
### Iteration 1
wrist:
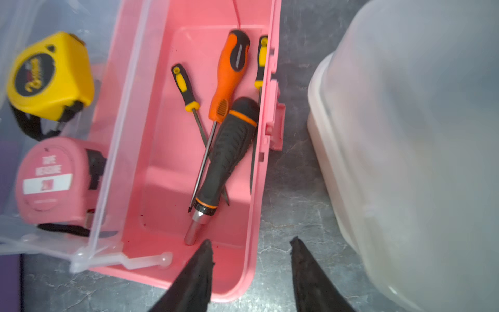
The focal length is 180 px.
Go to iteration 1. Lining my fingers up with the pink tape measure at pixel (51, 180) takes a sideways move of 13.2 centimeters to the left.

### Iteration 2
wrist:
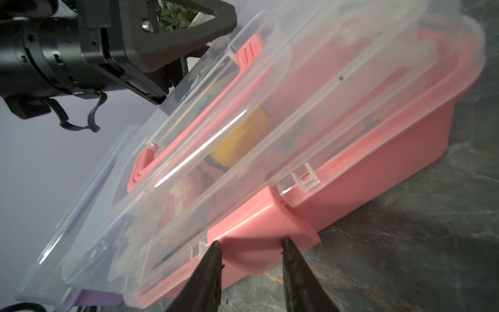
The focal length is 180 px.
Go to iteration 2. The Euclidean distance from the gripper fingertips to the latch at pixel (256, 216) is 2.3 centimeters.
